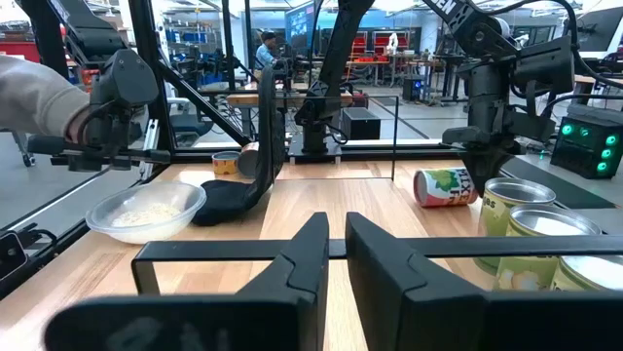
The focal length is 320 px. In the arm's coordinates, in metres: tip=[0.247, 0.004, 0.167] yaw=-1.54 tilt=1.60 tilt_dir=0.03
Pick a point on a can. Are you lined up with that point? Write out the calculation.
Can: at (444, 188)
Spot straight below the gripper: below the image
Offset right in the image ≈ 0.204 m
Offset up in the image ≈ 0.376 m
Image right, in the arm's axes = (cos(yaw), sin(yaw)) = (cos(-1.54), sin(-1.54)) = (0.031, -1.000)
Image up, in the arm's axes = (-sin(yaw), cos(yaw)) = (1.000, 0.031)
Move = offset right × image right + offset up × image up = 0.204 × (0.031, -1.000) + 0.376 × (1.000, 0.031) = (0.382, -0.192) m
Target = tip + move = (0.247, 0.004) + (0.382, -0.192) = (0.629, -0.188) m
Length of the move = √(0.382² + (-0.192)²) = 0.428 m
Lined up (within 0.02 m)? 0.428 ≥ 0.02, so no
